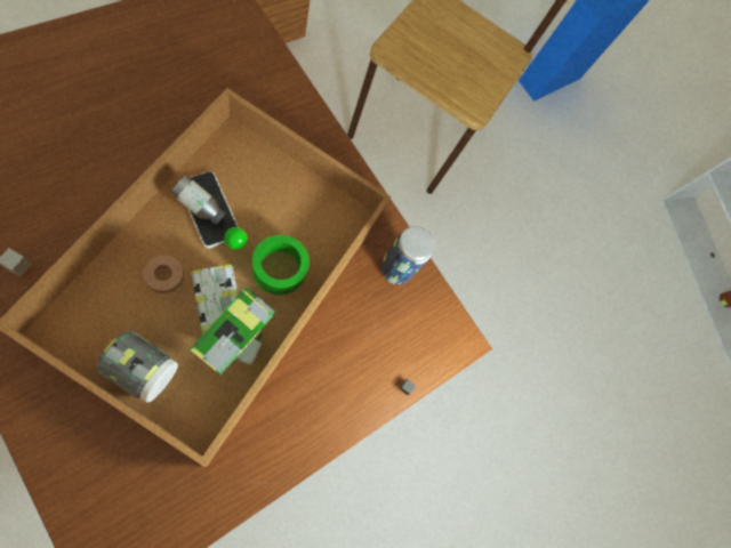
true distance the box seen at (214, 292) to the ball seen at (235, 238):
0.12 meters
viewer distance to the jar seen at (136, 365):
0.83 meters
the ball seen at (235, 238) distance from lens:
0.98 meters
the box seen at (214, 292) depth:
0.92 meters
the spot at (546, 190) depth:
2.16 meters
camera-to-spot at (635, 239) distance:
2.18 meters
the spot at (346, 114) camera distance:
2.07 meters
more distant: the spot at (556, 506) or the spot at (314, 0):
the spot at (314, 0)
